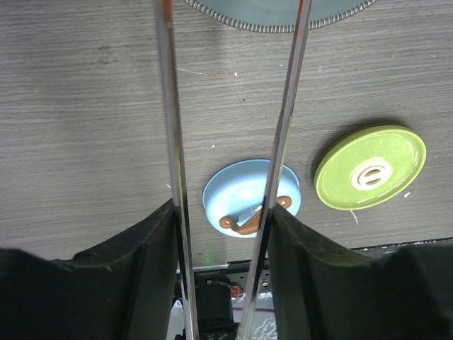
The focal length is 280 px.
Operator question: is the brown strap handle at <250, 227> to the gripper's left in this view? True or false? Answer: false
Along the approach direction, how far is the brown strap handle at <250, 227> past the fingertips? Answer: 5.9 cm
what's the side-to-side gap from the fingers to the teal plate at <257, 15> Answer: 2.1 cm to the right
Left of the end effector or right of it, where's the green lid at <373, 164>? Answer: right
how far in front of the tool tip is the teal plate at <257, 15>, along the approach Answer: 10.5 cm
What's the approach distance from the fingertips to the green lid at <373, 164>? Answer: 10.9 cm
